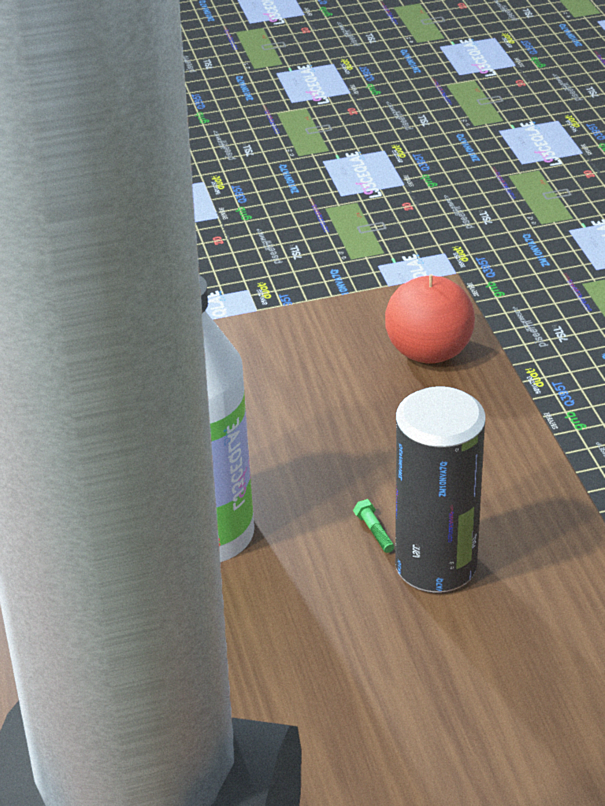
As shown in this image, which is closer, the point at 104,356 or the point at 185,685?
the point at 104,356

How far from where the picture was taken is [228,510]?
1039 millimetres

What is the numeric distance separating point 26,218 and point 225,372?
528 millimetres

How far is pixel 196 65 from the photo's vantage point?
3054 mm

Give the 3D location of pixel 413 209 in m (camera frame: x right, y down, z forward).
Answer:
(0.183, -0.318, 2.665)

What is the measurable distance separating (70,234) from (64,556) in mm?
124

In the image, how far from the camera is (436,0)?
3.224m

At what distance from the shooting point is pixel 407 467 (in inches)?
38.40

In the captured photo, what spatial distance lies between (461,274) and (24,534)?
6.682ft

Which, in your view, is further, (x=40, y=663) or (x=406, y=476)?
(x=406, y=476)

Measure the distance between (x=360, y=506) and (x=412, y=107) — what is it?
193.3cm

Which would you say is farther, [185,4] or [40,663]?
[185,4]

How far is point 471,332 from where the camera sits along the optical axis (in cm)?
119.4

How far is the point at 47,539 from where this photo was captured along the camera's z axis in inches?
20.79

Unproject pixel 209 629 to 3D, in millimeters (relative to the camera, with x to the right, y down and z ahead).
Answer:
(-33, 82, 584)

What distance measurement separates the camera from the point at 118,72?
1.424 ft

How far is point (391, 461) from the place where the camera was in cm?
113.3

